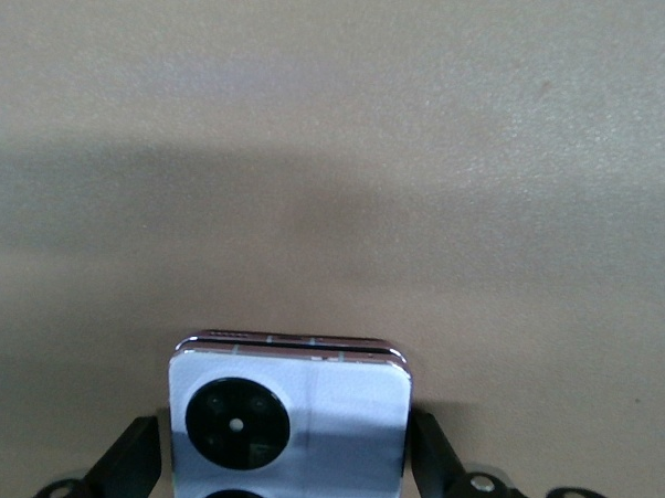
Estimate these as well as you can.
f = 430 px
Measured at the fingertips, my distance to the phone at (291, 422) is 1.5 inches.
